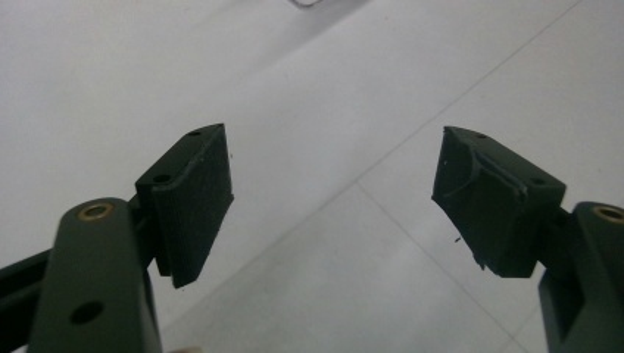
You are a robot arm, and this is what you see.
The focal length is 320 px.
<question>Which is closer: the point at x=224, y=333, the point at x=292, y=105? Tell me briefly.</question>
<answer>Going with the point at x=224, y=333.</answer>
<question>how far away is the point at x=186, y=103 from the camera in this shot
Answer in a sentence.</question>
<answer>The camera is 7.4 in from the point at x=186, y=103.</answer>
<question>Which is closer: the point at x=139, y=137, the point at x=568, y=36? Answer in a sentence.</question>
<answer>The point at x=139, y=137 is nearer the lens.</answer>
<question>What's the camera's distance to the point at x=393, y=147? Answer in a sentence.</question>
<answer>I'd estimate 6.8 in.</answer>
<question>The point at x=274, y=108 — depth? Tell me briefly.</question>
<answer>Estimated at 7.4 in.</answer>
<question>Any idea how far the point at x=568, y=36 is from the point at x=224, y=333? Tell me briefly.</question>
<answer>About 10.7 in, straight-line.</answer>
